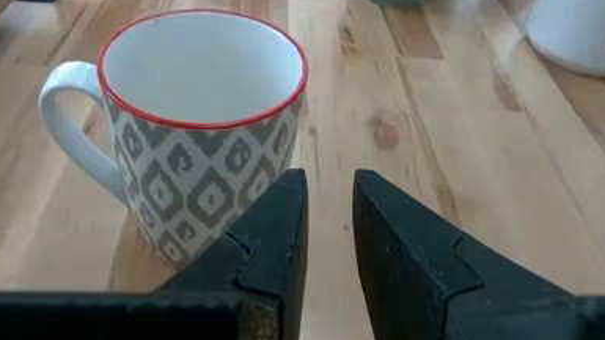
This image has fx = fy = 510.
Under 10 centimetres from my fingertips to the white diamond-patterned mug at pixel (197,77)?

No.

